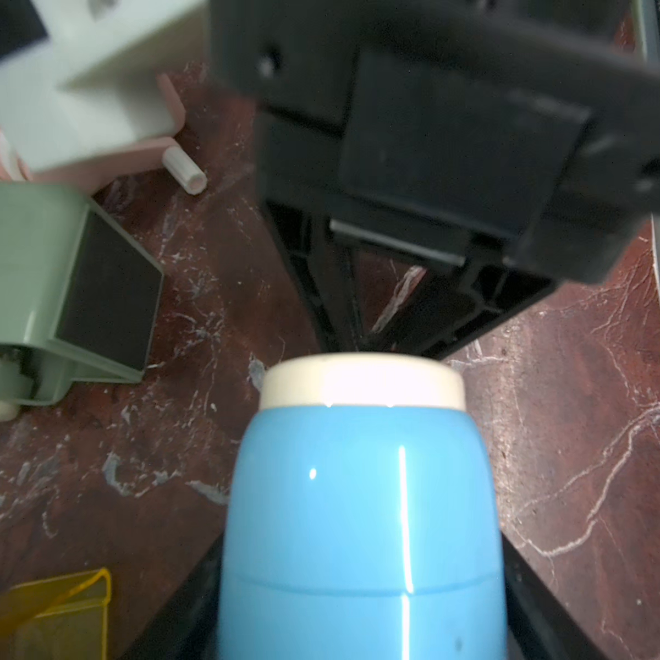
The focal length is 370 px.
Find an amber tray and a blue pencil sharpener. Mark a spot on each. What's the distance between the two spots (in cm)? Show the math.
Amber tray: pixel (3, 619), depth ≈ 9.7 cm
Blue pencil sharpener: pixel (362, 504), depth ≈ 5.8 cm
Gap across the image ≈ 10.4 cm
Depth gap = 9.7 - 5.8 = 3.9 cm
Total distance = √(gap across the image² + depth gap²) = √(10.4² + 3.9²) = 11.1 cm
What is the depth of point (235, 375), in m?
0.154
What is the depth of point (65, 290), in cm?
10.7
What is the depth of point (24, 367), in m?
0.140
